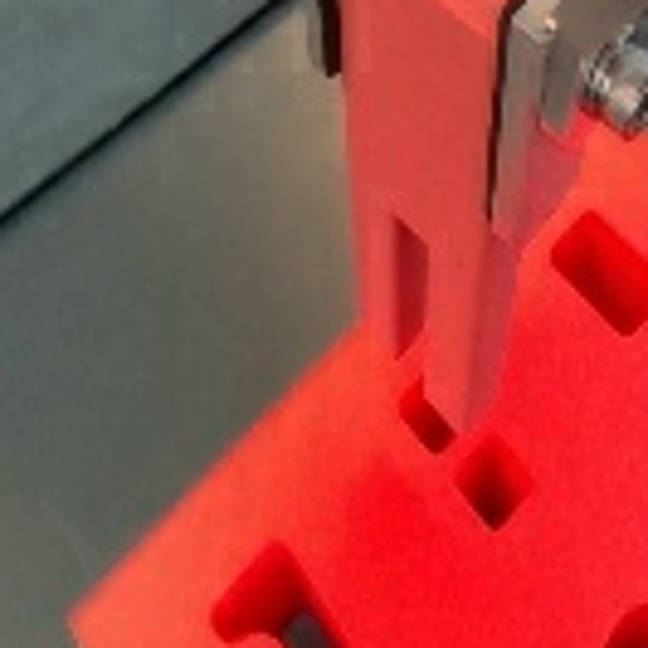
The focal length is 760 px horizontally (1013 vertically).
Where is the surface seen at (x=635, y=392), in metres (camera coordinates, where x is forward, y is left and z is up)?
(0.230, -0.098, -0.016)

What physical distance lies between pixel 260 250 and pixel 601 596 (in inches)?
7.14

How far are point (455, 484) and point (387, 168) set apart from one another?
10.3cm

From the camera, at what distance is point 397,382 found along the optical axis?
24.3 centimetres

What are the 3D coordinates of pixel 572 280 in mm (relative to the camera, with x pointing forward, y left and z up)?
(279, -94, 12)

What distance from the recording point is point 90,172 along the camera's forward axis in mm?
363

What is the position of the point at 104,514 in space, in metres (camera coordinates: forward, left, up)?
(0.291, 0.080, -0.052)

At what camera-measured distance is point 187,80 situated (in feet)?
1.249

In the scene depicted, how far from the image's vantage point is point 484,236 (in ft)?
0.452

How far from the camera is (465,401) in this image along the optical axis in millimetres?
174

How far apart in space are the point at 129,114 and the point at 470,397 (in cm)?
24.9

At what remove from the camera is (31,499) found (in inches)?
11.71

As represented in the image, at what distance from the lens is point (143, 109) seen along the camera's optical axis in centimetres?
37.5

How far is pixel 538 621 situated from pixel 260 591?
8.3 cm

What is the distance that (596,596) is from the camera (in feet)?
0.681

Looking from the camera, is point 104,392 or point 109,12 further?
point 109,12

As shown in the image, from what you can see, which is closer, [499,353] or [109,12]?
[499,353]

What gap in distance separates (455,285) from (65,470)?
0.652 feet

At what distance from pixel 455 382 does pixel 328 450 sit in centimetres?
7.2

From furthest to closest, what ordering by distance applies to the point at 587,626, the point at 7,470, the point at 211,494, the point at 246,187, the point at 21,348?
the point at 246,187 > the point at 21,348 > the point at 7,470 > the point at 211,494 > the point at 587,626

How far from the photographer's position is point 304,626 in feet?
0.862

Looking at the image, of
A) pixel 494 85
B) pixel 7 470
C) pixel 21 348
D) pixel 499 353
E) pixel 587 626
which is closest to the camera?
pixel 494 85
